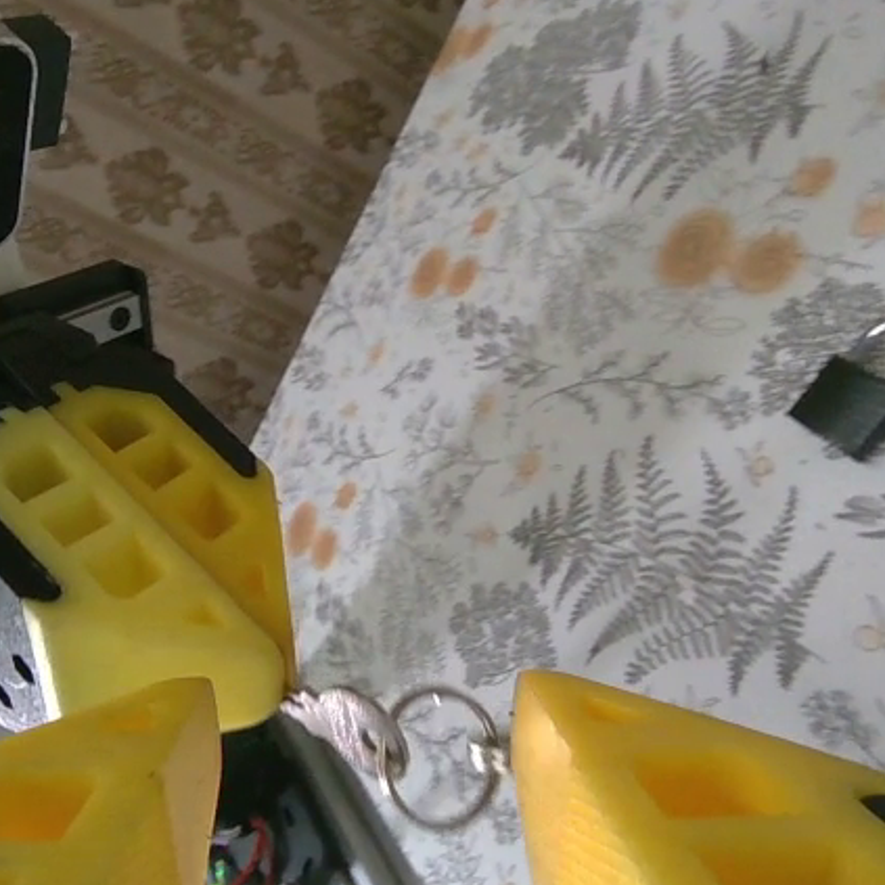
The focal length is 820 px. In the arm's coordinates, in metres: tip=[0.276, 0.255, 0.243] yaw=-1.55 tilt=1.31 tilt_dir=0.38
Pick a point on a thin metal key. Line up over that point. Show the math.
Thin metal key: pixel (342, 716)
Where the gripper would land: right of the picture
Offset right in the picture ≈ -0.027 m
Offset up in the picture ≈ 0.011 m
Picture right, in the arm's axes = (cos(yaw), sin(yaw)) = (cos(-1.55), sin(-1.55)) = (0.021, -1.000)
Picture up, in the arm's axes = (-sin(yaw), cos(yaw)) = (1.000, 0.021)
Move = offset right * picture right + offset up * picture up = -0.027 * (0.021, -1.000) + 0.011 * (1.000, 0.021) = (0.010, 0.027) m
Goal = tip + move = (0.276, 0.255) + (0.010, 0.027) = (0.286, 0.282) m
Distance to move = sqrt(0.010^2 + 0.027^2) = 0.029 m
Lined up before moving (within 0.02 m)? 0.029 >= 0.02, so no
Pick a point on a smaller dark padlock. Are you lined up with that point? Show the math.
Smaller dark padlock: pixel (848, 406)
Where the gripper would land: right of the picture
Offset right in the picture ≈ 0.003 m
Offset up in the picture ≈ 0.145 m
Picture right, in the arm's axes = (cos(yaw), sin(yaw)) = (cos(-1.55), sin(-1.55)) = (0.021, -1.000)
Picture up, in the arm's axes = (-sin(yaw), cos(yaw)) = (1.000, 0.021)
Move = offset right * picture right + offset up * picture up = 0.003 * (0.021, -1.000) + 0.145 * (1.000, 0.021) = (0.145, 0.000) m
Goal = tip + move = (0.276, 0.255) + (0.145, 0.000) = (0.421, 0.255) m
Distance to move = sqrt(0.145^2 + 0.000^2) = 0.145 m
Lined up (within 0.02 m)? 0.145 >= 0.02, so no
